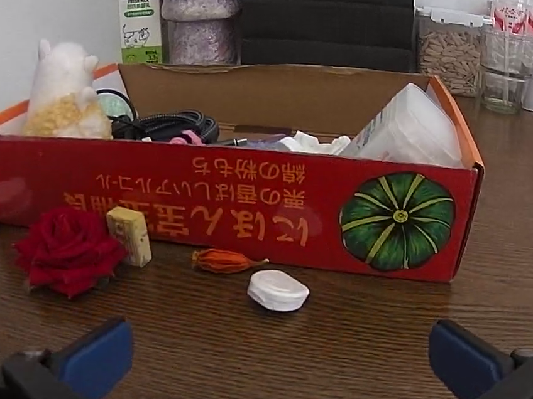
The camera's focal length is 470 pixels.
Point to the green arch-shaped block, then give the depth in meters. green arch-shaped block not found
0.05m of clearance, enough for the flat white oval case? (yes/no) yes
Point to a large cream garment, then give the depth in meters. large cream garment not found
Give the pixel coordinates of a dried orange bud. (223, 260)
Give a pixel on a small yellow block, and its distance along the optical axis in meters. (129, 236), 0.254m
